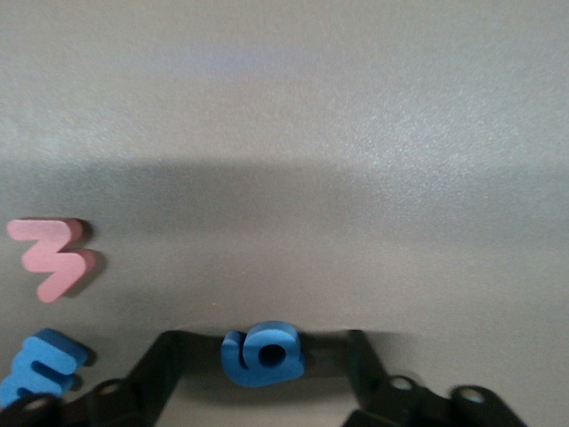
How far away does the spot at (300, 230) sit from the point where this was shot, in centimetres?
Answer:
Roughly 14.1 cm from the viewpoint.
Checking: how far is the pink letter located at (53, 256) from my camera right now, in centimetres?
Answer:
Estimated at 13.7 cm.
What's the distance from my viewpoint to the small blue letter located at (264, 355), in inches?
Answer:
The camera is 5.7 in from the small blue letter located at (264, 355).
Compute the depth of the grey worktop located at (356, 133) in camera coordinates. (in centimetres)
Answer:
Roughly 13.6 cm from the viewpoint.
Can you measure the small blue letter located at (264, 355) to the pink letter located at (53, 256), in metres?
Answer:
Estimated: 0.095 m.
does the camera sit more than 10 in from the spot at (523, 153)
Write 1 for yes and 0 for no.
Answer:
0
